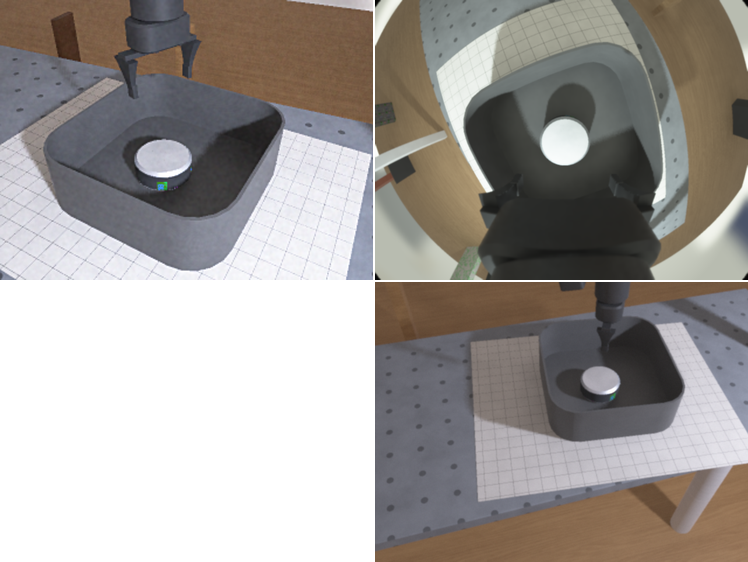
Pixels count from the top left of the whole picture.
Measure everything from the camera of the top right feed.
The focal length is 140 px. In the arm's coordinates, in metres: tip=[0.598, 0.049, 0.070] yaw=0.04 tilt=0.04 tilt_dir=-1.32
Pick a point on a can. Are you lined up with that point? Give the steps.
Can: at (564, 140)
Spot straight below the gripper: (564, 144)
Gap right in the picture ≈ 0.000 m
Gap up in the picture ≈ 0.007 m
Picture right, in the arm's axes = (cos(yaw), sin(yaw)) = (cos(0.04), sin(0.04)) = (0.999, 0.040)
Picture up, in the arm's axes = (-sin(yaw), cos(yaw)) = (-0.040, 0.999)
Move = gap right × picture right + gap up × picture up = 0.000 × (0.999, 0.040) + 0.007 × (-0.040, 0.999) = (0.000, 0.007) m
Target = tip + move = (0.598, 0.049) + (0.000, 0.007) = (0.598, 0.056) m
Distance to move = √(0.000² + 0.007²) = 0.007 m
Lined up (within 0.02 m)? 0.007 < 0.02, so yes
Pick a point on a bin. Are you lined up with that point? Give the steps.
Bin: at (583, 94)
Spot straight below the gripper: (564, 144)
Gap right in the picture ≈ 0.035 m
Gap up in the picture ≈ 0.083 m
Picture right, in the arm's axes = (cos(yaw), sin(yaw)) = (cos(0.04), sin(0.04)) = (0.999, 0.040)
Picture up, in the arm's axes = (-sin(yaw), cos(yaw)) = (-0.040, 0.999)
Move = gap right × picture right + gap up × picture up = 0.035 × (0.999, 0.040) + 0.083 × (-0.040, 0.999) = (0.032, 0.084) m
Target = tip + move = (0.598, 0.049) + (0.032, 0.084) = (0.630, 0.133) m
Distance to move = √(0.032² + 0.084²) = 0.090 m
Lined up (within 0.02 m)? 0.090 ≥ 0.02, so no
